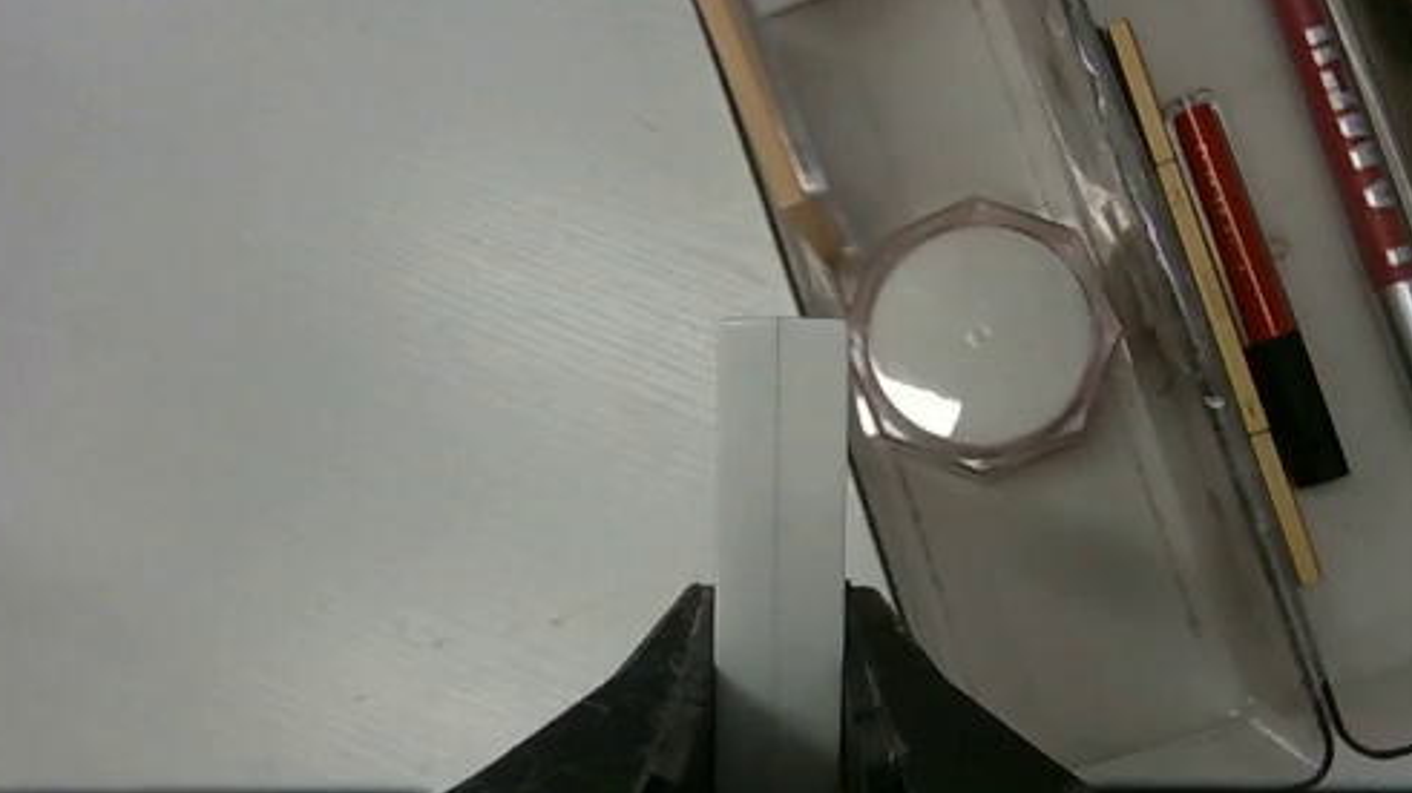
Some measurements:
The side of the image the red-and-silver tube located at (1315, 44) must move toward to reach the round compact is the left.
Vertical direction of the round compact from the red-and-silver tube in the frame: down
